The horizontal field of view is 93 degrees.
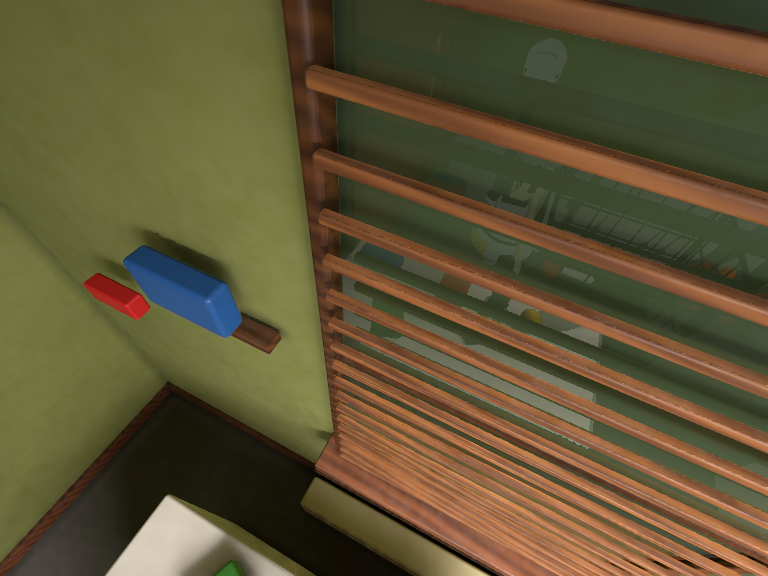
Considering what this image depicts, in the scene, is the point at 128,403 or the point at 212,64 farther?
the point at 128,403

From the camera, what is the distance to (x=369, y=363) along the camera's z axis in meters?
0.647

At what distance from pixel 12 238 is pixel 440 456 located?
1538mm

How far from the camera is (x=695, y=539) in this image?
22.84 inches

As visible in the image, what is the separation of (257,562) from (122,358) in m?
1.290

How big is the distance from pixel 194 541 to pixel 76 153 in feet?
3.648

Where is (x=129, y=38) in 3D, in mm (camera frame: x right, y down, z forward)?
(-315, -309, 450)

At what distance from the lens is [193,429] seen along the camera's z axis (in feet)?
6.962

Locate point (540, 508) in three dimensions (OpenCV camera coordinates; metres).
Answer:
(0.343, 0.483, 0.797)

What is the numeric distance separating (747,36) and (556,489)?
0.723 metres

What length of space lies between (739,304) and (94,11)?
2.418 ft

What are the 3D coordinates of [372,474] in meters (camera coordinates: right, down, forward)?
(-0.040, 0.651, 1.270)

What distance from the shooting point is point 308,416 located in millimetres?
1350

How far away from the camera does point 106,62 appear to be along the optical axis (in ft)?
1.632

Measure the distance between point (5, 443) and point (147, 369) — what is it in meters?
0.622

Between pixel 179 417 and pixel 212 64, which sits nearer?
pixel 212 64

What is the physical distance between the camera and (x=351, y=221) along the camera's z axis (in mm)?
418

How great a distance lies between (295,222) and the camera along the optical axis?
56.3 cm

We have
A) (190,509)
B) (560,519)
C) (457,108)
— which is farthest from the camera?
(190,509)

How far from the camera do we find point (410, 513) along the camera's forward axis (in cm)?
120.5

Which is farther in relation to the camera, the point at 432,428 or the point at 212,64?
the point at 432,428

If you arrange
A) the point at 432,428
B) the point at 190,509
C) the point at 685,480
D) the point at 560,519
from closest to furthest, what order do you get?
the point at 685,480, the point at 432,428, the point at 560,519, the point at 190,509

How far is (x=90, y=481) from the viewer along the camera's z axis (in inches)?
75.69
